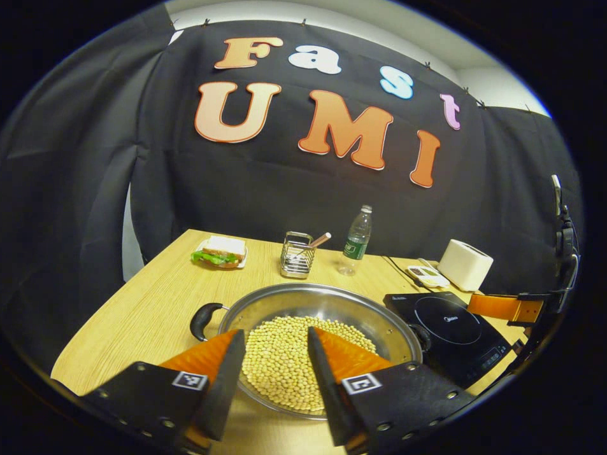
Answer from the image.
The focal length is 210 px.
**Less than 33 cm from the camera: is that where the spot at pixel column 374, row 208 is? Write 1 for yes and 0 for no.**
0

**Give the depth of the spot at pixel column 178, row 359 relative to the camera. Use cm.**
Approx. 7.5 cm.

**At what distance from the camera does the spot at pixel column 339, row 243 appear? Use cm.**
Approx. 84.4 cm.

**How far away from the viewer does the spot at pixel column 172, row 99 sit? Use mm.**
Approx. 504 mm.

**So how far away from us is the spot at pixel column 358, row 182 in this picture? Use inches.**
Approx. 30.0 in.

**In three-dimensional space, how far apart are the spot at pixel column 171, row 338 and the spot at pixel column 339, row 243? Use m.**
Approx. 0.730 m.

